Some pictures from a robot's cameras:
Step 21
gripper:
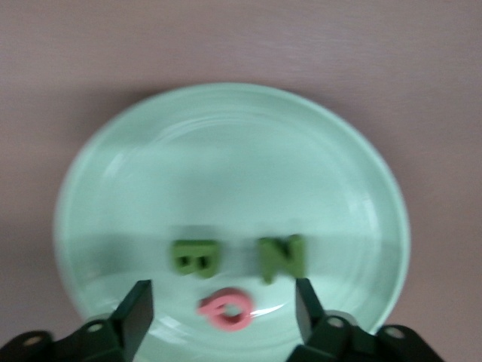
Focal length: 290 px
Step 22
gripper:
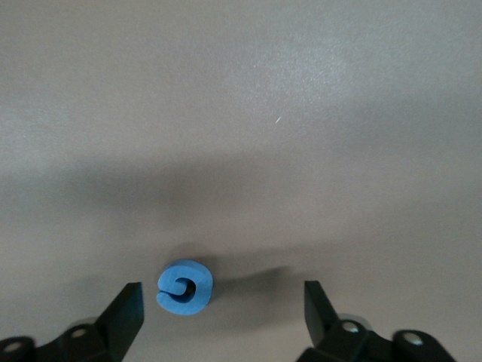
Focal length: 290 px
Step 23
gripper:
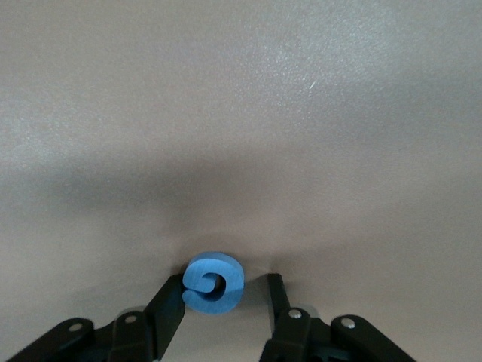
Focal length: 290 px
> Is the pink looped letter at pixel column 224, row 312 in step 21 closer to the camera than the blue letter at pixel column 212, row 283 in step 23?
nope
